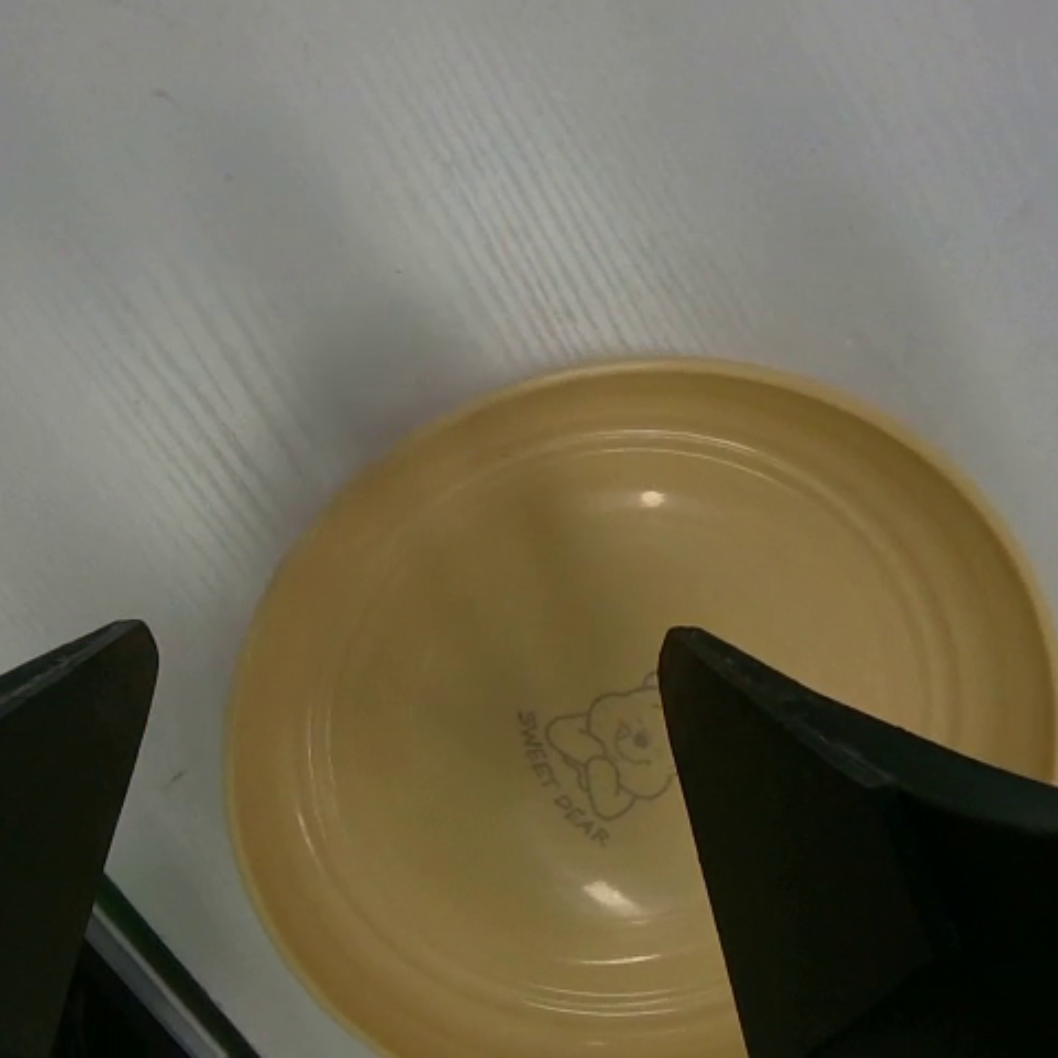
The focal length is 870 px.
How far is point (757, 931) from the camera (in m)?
0.11
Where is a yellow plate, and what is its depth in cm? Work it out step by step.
Position in the image: (455, 803)
Opposite edges: (307, 982), (914, 440)
Size in the image = √((914 − 307)² + (982 − 440)²) = 814 px
True size ≈ 19.2 cm
Depth = focal length × true size / size in the image = 870 × 19.2 / 814 = 20.5 cm
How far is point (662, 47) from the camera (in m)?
0.19
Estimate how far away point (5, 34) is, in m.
0.19
